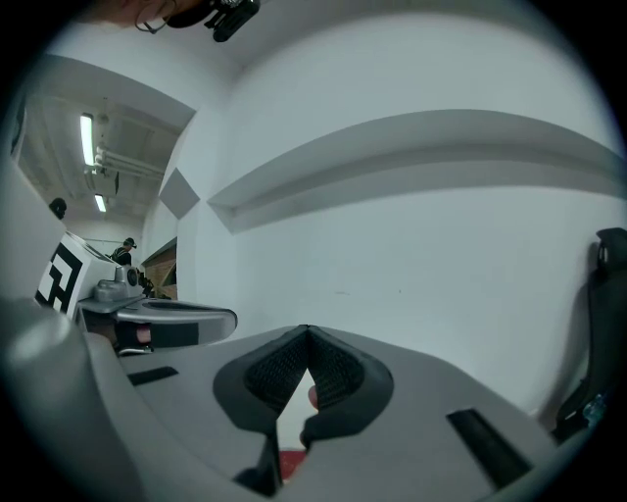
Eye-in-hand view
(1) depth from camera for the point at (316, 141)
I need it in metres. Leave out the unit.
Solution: 0.357
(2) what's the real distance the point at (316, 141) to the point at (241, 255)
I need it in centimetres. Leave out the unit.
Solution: 58.0
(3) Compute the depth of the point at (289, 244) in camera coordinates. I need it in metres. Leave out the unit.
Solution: 0.545
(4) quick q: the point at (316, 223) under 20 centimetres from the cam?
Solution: No.
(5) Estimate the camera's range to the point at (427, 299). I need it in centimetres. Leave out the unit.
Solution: 32.8
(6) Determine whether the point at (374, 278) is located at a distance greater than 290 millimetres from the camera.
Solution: Yes.
